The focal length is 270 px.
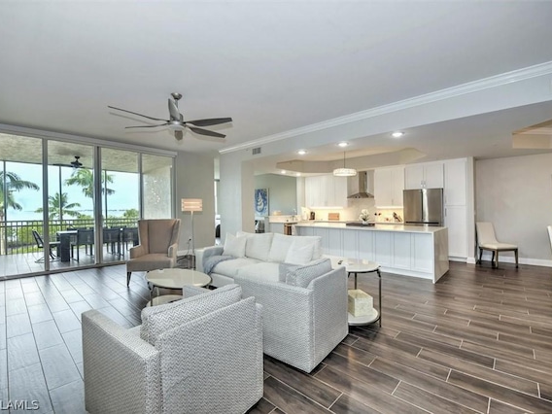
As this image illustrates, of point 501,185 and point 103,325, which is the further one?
point 501,185

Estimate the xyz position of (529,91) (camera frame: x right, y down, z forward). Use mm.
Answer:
(2904, -1320, 3069)

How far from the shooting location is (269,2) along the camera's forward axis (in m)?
2.09

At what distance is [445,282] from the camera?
15.3 ft

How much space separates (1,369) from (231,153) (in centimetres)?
543

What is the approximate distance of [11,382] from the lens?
2166 millimetres

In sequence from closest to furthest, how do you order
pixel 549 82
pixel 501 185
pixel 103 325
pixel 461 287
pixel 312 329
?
pixel 103 325 < pixel 312 329 < pixel 549 82 < pixel 461 287 < pixel 501 185

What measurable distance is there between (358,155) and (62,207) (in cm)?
747

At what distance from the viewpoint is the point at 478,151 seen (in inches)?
218

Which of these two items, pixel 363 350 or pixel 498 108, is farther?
pixel 498 108

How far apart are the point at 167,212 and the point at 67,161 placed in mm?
2444

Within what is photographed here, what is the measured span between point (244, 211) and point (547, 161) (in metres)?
6.79

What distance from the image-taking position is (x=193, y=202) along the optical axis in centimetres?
585

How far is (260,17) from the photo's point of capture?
2.25m

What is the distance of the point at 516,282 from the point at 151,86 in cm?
646

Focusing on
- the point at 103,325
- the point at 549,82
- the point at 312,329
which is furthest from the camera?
the point at 549,82

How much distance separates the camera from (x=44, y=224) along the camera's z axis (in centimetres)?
563

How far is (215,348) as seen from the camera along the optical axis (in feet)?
5.03

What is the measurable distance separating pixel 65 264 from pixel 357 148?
21.7 feet

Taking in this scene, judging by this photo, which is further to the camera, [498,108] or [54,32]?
[498,108]

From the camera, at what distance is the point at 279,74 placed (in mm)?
3203

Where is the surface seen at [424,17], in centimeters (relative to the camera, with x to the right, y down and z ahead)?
(123, -158, 224)

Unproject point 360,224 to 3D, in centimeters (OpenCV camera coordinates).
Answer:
(196, 42, 630)
